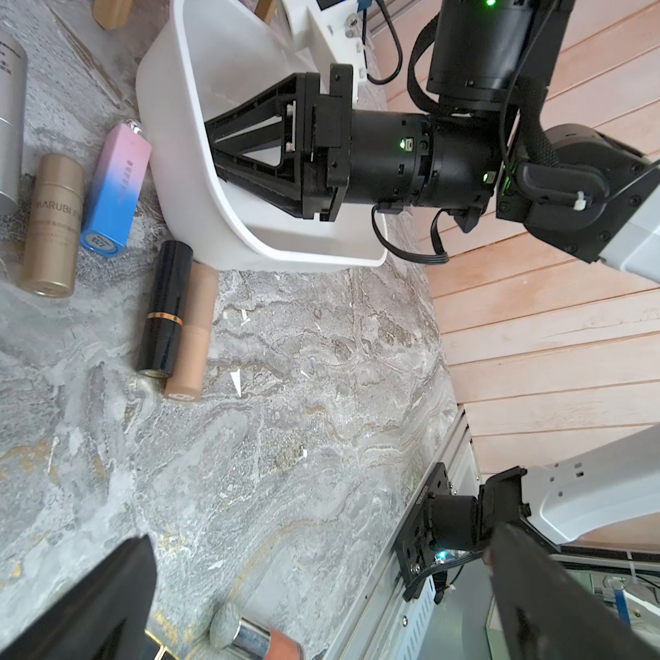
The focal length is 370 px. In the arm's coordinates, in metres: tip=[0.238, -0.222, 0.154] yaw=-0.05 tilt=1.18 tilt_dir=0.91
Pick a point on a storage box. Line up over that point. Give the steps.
Storage box: at (202, 190)
Going straight down, the gripper lands at: (78, 527)
Error right in the picture ≈ 0.003 m
Error up in the picture ≈ 0.157 m
Picture right, in the arm's axes = (cos(yaw), sin(yaw)) = (cos(-0.05), sin(-0.05)) = (0.999, -0.050)
Picture up, in the arm's axes = (-sin(yaw), cos(yaw)) = (0.050, 0.999)
Move = error right × picture right + error up × picture up = 0.003 × (0.999, -0.050) + 0.157 × (0.050, 0.999) = (0.011, 0.157) m
Goal = tip + move = (0.238, -0.222) + (0.011, 0.157) = (0.249, -0.065) m
Distance to move = √(0.011² + 0.157²) = 0.157 m
Lined up before the move (within 0.02 m)? 0.157 ≥ 0.02, so no
